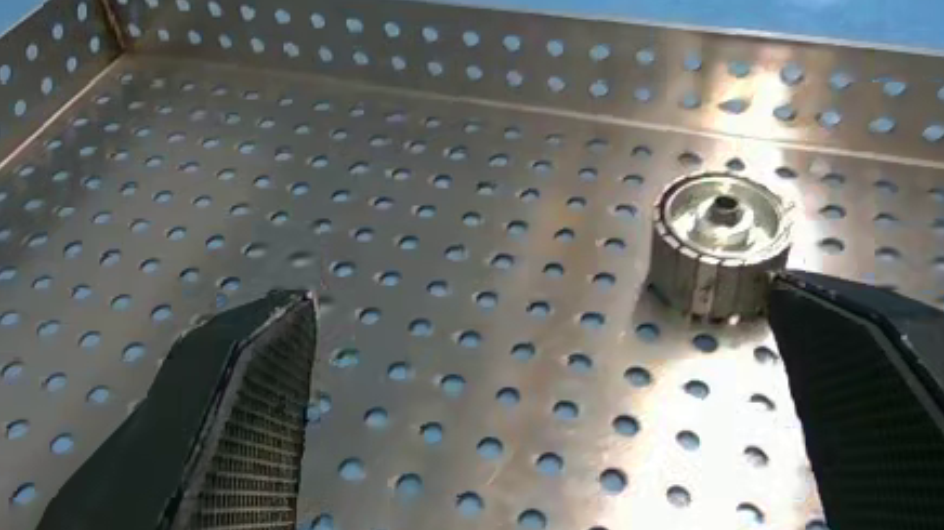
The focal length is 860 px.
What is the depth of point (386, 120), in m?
0.30
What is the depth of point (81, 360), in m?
0.23
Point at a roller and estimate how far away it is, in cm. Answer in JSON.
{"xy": [719, 243], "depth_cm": 21.3}
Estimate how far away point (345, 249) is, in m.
0.25
